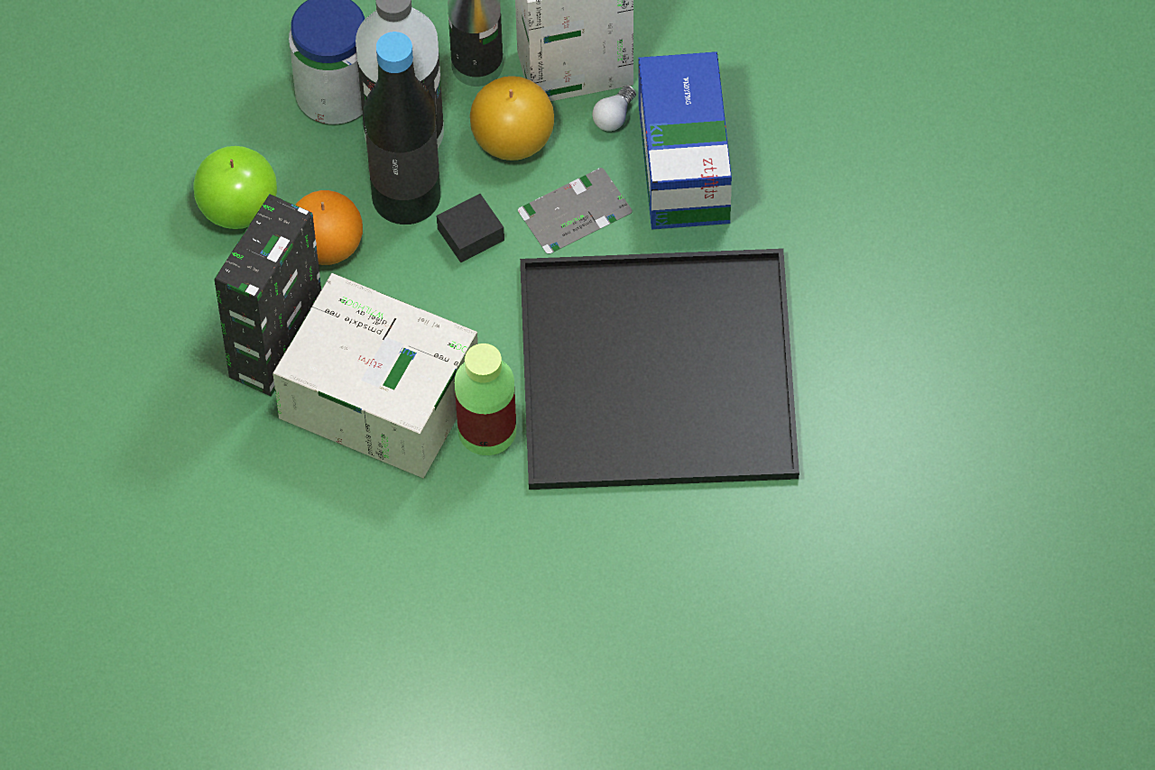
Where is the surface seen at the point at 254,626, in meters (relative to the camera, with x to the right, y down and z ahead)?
(-0.266, 0.199, 3.896)

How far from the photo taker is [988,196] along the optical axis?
161.29 inches

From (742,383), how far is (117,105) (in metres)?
0.616

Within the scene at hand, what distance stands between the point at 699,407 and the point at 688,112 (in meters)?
0.261

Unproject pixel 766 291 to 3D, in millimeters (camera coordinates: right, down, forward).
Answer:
(162, -80, 4048)

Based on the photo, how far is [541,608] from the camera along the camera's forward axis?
3.901 m

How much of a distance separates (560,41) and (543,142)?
3.53 inches

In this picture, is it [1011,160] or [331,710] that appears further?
[1011,160]

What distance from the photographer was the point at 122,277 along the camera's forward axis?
4066mm

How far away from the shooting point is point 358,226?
13.257ft

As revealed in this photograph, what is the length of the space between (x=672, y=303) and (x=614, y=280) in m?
0.054

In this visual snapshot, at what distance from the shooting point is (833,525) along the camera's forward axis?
3.937m

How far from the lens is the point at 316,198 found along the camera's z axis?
403.6 centimetres

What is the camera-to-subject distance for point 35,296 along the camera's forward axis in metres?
4.058

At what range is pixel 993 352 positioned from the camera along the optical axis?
401.8 cm

